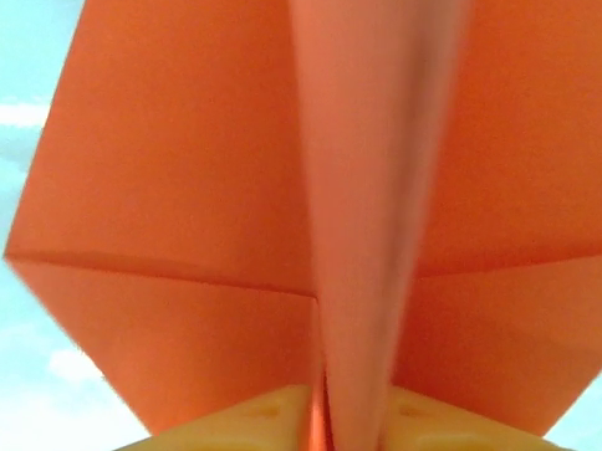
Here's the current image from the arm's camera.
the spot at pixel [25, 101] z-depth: 8.5 centimeters
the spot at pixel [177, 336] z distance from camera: 9.0 centimeters
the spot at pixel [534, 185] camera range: 8.3 centimeters
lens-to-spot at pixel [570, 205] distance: 8.3 centimeters
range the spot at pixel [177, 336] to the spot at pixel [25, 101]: 4.7 centimeters
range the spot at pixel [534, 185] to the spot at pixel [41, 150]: 8.5 centimeters
